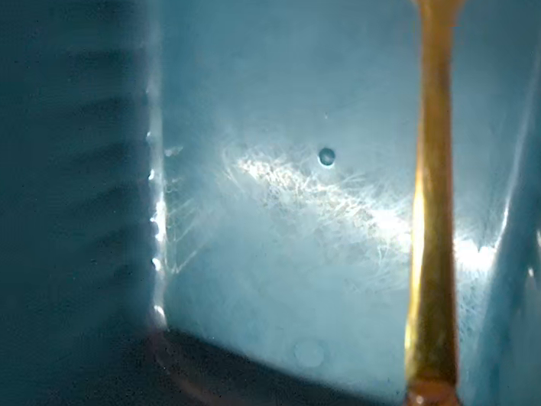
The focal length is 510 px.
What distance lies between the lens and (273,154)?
189 mm

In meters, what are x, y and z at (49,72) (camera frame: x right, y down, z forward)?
(-0.060, -0.036, 0.172)

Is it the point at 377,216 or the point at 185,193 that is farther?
the point at 185,193

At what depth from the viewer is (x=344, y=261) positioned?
7.52 inches

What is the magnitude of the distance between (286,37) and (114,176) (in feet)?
0.249

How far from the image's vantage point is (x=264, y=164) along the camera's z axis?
0.632 ft

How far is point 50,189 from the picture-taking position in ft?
0.603

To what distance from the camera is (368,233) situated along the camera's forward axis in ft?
0.600

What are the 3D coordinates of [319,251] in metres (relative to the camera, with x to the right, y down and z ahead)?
(0.019, 0.016, 0.195)

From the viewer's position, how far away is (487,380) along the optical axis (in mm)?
174

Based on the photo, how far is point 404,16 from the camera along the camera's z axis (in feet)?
0.499

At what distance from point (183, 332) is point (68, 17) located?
0.121m

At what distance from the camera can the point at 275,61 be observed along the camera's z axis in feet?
0.583

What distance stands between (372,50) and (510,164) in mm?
56

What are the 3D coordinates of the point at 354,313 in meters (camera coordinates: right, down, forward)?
(0.033, 0.038, 0.196)

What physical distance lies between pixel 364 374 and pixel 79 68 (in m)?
0.139

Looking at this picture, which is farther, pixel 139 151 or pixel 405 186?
pixel 139 151

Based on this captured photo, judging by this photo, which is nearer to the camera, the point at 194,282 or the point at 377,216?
the point at 377,216

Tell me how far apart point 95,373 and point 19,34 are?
0.114 meters

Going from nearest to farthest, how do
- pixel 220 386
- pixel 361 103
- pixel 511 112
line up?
pixel 511 112 → pixel 361 103 → pixel 220 386

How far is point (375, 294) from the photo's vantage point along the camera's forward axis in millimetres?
190

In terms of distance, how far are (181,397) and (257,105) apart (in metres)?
0.115

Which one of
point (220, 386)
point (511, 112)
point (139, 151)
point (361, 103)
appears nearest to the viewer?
point (511, 112)
